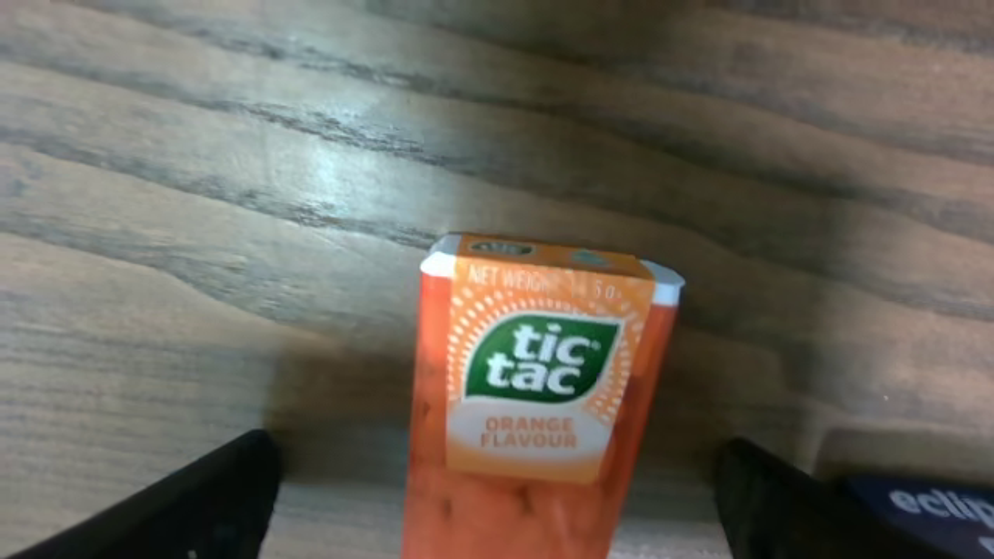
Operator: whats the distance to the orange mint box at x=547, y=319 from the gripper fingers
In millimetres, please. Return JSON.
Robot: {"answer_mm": 39}
